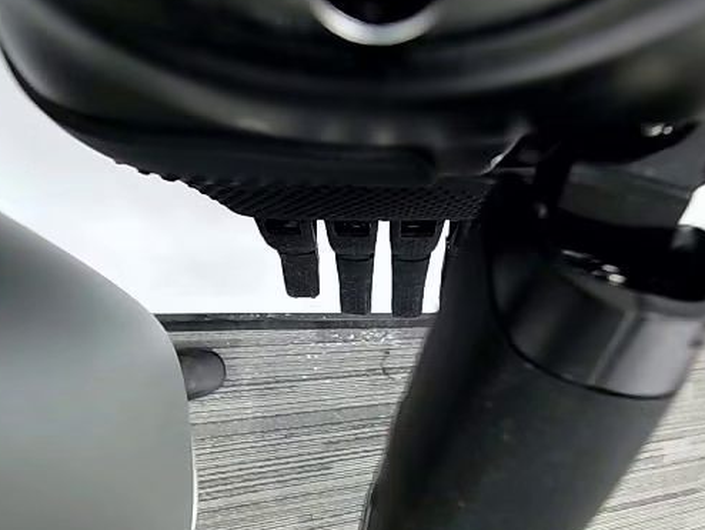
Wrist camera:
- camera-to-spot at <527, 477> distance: 2.4 in
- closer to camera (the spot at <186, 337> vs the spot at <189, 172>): The spot at <189, 172>
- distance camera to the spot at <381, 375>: 24.9 in
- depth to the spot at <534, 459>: 2.3 in
